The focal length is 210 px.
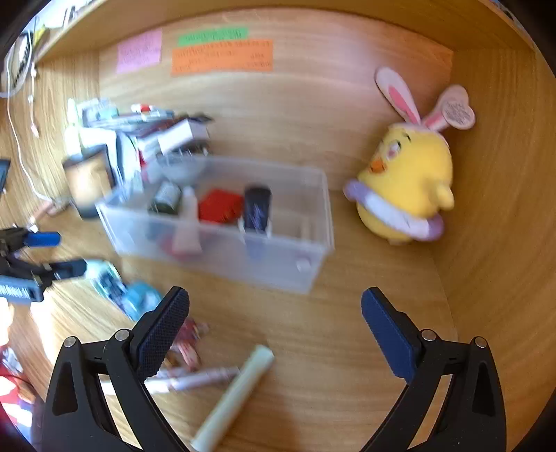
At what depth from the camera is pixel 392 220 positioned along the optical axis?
8.76 inches

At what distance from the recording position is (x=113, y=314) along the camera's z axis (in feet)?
0.556

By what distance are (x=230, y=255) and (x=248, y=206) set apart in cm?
5.0

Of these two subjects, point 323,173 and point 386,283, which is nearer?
point 386,283

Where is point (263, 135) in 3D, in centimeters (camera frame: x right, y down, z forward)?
(-2.0, -17.8, 37.3)

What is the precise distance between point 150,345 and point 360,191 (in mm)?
269

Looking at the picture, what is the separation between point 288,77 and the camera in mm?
298

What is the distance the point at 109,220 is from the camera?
0.640ft

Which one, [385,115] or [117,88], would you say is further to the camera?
[117,88]

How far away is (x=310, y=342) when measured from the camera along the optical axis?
0.179 m

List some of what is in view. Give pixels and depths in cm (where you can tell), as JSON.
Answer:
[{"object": "pale green stick", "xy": [236, 389], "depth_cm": 13.0}, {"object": "clear plastic bin", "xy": [222, 240]}]

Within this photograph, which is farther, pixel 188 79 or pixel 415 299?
pixel 188 79

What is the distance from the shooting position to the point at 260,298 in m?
0.215

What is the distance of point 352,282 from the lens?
0.238 metres

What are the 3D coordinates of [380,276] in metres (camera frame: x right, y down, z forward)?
(0.136, 0.059, 0.247)

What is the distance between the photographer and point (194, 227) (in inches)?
7.10

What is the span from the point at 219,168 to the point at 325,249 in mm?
216

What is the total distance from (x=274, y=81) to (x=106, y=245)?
14.83 inches
